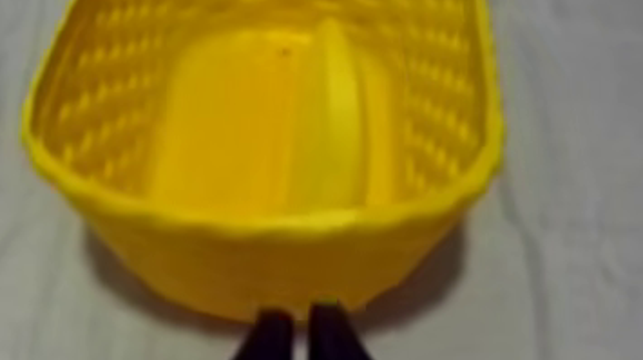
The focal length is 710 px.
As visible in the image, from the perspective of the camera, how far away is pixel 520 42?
1.439ft

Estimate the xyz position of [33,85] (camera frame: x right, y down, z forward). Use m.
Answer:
(-0.110, -0.036, 0.252)

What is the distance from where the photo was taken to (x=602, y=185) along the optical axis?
37.2 centimetres

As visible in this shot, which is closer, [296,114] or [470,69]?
[470,69]

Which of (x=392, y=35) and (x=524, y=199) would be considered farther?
(x=392, y=35)

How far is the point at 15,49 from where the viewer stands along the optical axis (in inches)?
16.27

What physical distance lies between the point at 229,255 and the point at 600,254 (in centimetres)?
20.8

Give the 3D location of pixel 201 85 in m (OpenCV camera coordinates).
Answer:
(-0.068, -0.054, 0.396)

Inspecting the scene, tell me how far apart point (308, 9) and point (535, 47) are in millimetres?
148

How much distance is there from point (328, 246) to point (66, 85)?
136 millimetres

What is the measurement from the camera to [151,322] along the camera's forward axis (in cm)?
31.1

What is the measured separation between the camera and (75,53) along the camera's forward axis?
11.42 inches

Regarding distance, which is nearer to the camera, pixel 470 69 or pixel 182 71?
pixel 470 69

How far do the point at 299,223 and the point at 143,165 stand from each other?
15.4 cm

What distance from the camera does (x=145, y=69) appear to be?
363 millimetres

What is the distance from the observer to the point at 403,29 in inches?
15.38

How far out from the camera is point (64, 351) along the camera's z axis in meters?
0.299

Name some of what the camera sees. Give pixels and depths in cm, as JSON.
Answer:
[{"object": "yellow basket", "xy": [261, 263], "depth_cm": 24.1}, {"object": "banana", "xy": [334, 113], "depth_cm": 38.6}]
